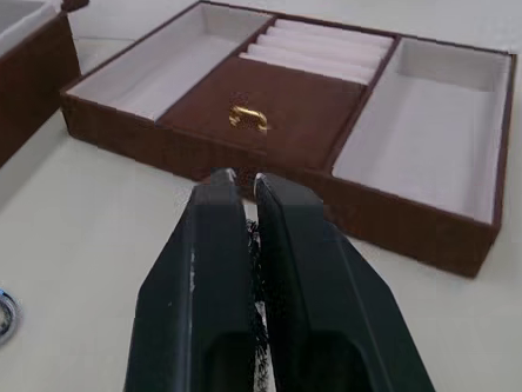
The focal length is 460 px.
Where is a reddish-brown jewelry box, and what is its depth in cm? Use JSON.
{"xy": [389, 121], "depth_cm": 25.8}
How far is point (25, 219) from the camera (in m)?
0.21
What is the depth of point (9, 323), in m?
0.16
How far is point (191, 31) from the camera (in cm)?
32.7
